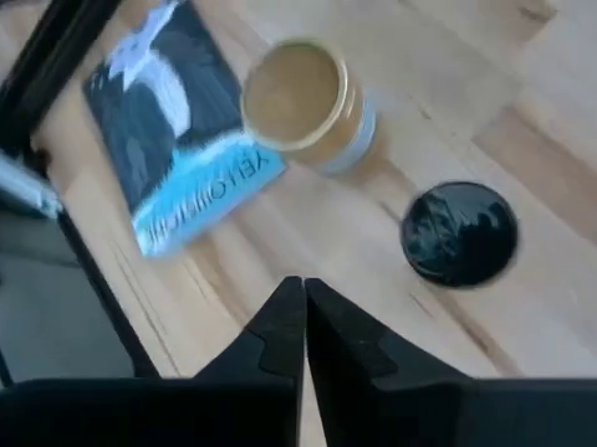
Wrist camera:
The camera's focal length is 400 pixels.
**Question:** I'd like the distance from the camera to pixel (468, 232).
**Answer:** 10 inches.

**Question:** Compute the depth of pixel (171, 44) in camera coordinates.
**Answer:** 15 inches.

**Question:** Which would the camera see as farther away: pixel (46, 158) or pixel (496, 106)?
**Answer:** Pixel (46, 158).

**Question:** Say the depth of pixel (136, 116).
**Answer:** 15 inches.

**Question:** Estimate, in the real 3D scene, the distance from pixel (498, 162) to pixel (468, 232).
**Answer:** 2 inches.

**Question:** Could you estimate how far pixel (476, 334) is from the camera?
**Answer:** 10 inches.

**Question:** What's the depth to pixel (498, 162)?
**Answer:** 10 inches.

